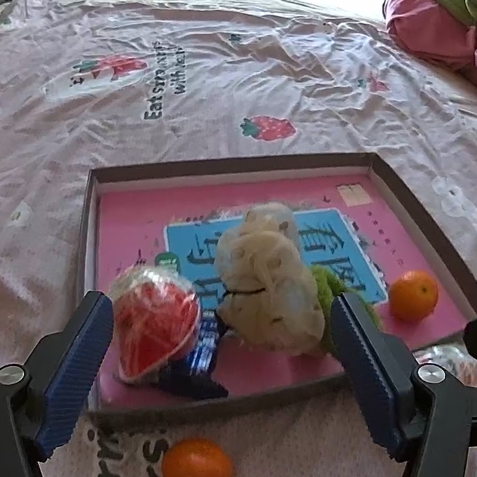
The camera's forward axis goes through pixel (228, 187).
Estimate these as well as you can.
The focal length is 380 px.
Operator: Report x, y, z in m for the beige cloth toy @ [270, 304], relative to the camera, with axes x right, y down, z forward.
Robot: 0.026, 0.061, 0.213
